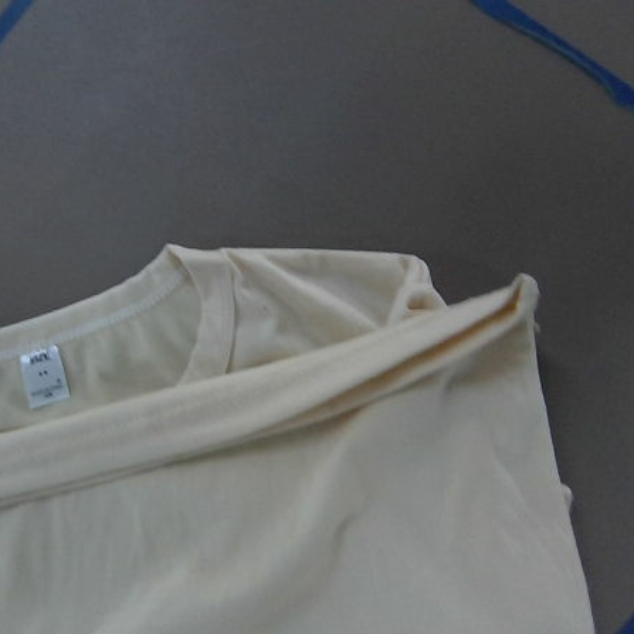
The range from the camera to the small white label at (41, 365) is 31.7 cm.
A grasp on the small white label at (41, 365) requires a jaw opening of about 2.0 cm.
